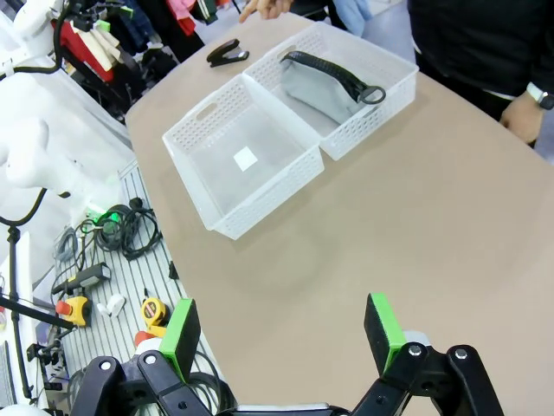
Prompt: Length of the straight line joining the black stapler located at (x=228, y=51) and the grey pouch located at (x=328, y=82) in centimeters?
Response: 44.2 centimeters

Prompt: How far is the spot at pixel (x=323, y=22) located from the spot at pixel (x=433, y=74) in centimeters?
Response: 27.5 centimeters

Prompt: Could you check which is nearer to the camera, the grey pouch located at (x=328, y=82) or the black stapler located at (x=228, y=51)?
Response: The grey pouch

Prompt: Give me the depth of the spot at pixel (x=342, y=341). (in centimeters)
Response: 38.6 centimeters

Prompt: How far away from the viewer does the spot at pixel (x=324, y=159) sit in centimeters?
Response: 52.3 centimeters

